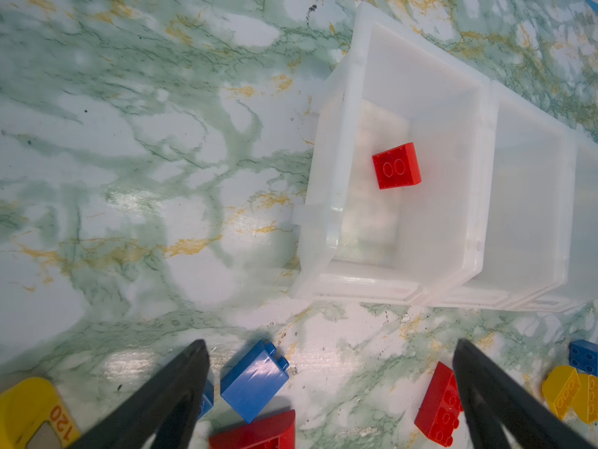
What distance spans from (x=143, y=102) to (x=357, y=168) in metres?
0.17

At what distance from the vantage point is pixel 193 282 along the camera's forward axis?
0.20 meters

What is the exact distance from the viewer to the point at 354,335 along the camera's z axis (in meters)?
0.24

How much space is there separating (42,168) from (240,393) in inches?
7.27

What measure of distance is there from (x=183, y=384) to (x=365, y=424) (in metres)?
0.23

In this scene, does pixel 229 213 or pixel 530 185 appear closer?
pixel 229 213

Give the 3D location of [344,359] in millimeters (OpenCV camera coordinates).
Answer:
(44, 115, 234)

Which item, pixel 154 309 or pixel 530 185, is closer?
pixel 154 309

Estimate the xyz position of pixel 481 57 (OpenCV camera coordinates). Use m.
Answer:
(0.227, -0.194, 0.275)

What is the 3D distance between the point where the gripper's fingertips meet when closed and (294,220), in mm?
126

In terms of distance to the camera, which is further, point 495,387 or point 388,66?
point 388,66

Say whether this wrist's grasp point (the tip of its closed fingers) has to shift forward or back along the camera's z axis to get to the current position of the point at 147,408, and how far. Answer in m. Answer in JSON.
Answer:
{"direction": "back", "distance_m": 0.023}

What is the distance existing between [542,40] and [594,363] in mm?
446

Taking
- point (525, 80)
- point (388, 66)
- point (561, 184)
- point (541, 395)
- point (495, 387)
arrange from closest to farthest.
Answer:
point (495, 387) < point (388, 66) < point (561, 184) < point (525, 80) < point (541, 395)

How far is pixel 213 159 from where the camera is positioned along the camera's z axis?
0.20m

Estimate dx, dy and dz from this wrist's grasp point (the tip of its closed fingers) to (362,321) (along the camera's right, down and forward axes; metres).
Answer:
(0.051, 0.040, 0.142)

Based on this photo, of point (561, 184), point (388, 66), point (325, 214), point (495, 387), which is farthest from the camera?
point (561, 184)

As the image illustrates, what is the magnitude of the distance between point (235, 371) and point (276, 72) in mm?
221

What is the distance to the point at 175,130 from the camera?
0.19 metres

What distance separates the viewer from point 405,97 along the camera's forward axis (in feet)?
0.68

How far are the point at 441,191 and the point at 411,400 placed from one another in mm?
206

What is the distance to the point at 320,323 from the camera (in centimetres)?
22.6

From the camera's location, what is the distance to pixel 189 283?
7.67 inches

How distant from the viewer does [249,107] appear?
0.20 metres

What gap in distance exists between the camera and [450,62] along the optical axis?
161 millimetres

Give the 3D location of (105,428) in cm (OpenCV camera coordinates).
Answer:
(-4.3, 4.3, 6.6)

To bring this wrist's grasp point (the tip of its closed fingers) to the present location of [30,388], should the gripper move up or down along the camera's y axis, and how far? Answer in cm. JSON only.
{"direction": "down", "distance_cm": 3.8}
